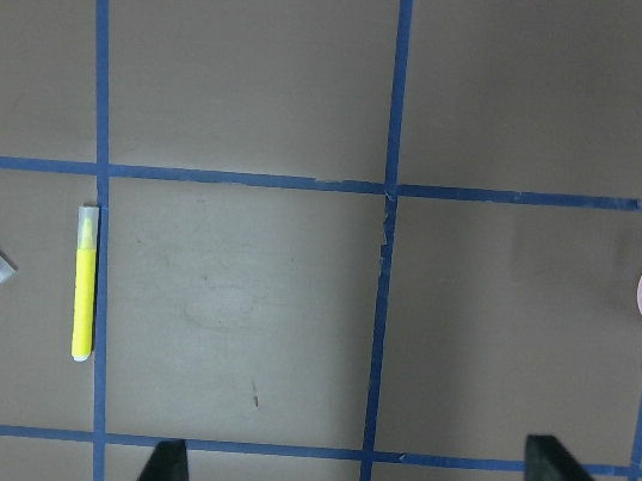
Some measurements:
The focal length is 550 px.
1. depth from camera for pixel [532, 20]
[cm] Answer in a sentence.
Relative to the camera, pixel [532, 20] sits at a depth of 44.4 cm.
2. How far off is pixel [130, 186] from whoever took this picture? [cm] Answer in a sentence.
Measured from the camera, pixel [130, 186] is 45.9 cm away.
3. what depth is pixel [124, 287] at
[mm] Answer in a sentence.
From the viewpoint of this photo, pixel [124, 287] is 471 mm away.
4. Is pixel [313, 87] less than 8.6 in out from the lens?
no
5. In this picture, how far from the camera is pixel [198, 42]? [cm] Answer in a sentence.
Seen from the camera, pixel [198, 42] lies at a depth of 44.4 cm.
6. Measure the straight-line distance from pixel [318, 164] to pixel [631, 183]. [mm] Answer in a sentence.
In the real scene, pixel [318, 164] and pixel [631, 183] are separated by 260 mm, point to point.
